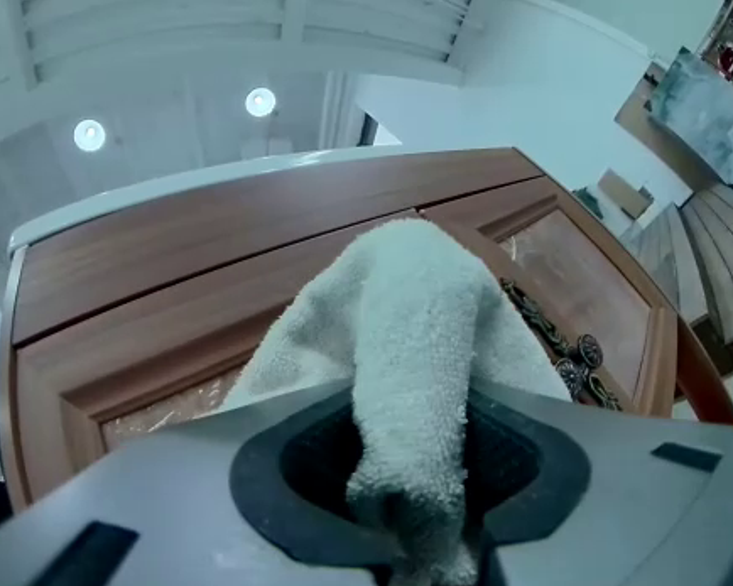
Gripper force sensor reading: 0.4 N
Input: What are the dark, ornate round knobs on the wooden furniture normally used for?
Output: They are normally used for pulling the cabinet doors open.
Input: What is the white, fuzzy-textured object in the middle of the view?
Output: It is a white terry cloth or towel.
Input: Give me the depth of the cloth at (412, 330). (Unit: cm)
Output: 8.8
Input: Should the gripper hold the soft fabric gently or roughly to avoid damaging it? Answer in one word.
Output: Gently
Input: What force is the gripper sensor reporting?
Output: The gripper force sensor is reporting 0.4 N.
